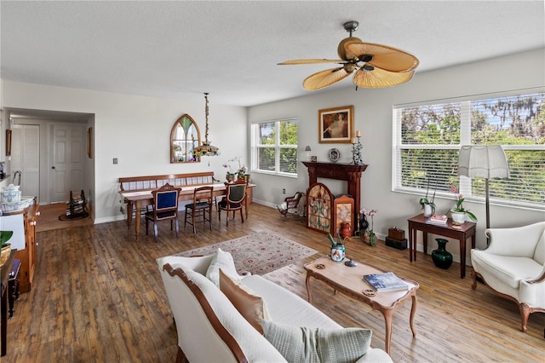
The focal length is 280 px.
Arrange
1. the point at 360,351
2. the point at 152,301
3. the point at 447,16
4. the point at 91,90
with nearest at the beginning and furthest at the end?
the point at 360,351 → the point at 447,16 → the point at 152,301 → the point at 91,90

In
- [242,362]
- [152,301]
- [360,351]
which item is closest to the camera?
[242,362]

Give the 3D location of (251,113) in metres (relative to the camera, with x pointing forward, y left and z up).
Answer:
(7.32, 0.55, 1.79)

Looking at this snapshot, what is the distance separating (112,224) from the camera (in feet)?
17.6

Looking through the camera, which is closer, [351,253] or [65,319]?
[65,319]

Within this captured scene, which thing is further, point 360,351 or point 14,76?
point 14,76

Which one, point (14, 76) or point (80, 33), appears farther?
point (14, 76)

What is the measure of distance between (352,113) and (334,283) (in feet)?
11.0

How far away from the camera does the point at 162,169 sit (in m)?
6.15

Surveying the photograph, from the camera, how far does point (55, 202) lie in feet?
24.1

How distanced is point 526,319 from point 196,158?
6072 mm

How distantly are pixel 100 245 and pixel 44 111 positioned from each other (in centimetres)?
279

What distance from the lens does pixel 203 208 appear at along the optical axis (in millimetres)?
5211

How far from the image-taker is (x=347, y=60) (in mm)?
2096

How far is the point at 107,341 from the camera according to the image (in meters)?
2.13

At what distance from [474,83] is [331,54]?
6.03 feet

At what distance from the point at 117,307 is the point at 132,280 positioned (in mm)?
534

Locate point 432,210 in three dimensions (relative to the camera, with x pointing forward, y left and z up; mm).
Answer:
(3758, -2166, -387)

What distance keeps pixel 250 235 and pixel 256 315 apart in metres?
3.43

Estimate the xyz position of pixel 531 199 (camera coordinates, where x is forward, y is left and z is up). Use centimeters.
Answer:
(311, -291, -21)

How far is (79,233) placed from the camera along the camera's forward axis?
15.7 ft

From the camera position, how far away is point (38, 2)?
208 cm

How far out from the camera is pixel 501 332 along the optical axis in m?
2.24
